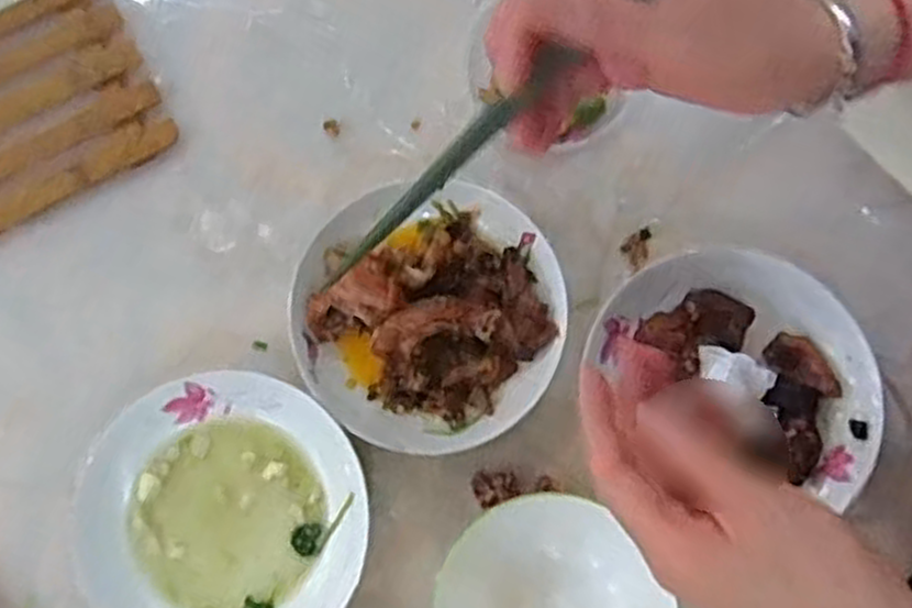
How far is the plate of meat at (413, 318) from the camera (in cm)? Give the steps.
Edges: (289, 318), (568, 318)
Real size ≈ 17.1 cm
Size in pixels = 568 - 289 = 279 px
Focal length ≈ 860 px
Depth = focal length * real size / size in pixels = 860 * 17.1 / 279 = 52.7 cm
